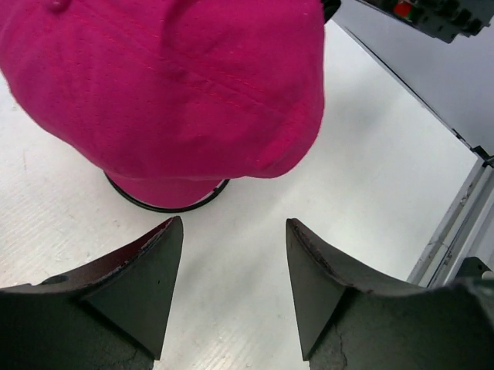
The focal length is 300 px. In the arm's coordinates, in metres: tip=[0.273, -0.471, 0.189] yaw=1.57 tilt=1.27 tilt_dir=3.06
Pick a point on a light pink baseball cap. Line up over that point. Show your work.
Light pink baseball cap: at (182, 95)
Going straight down, the gripper lands at: (197, 265)
Gap right in the image ≈ -0.032 m
Gap up in the image ≈ 0.040 m
Image right, in the arm's axes = (cos(yaw), sin(yaw)) = (cos(1.57), sin(1.57)) = (0.001, 1.000)
Image up, in the arm's axes = (-sin(yaw), cos(yaw)) = (-1.000, 0.001)
Move = gap right · image right + gap up · image up = -0.032 · (0.001, 1.000) + 0.040 · (-1.000, 0.001) = (-0.040, -0.032) m
Goal = tip + move = (0.273, -0.471) + (-0.040, -0.032) = (0.233, -0.503) m
Distance to move = √((-0.040)² + (-0.032)²) = 0.051 m
Lined up to begin with (within 0.02 m)? 0.051 ≥ 0.02, so no
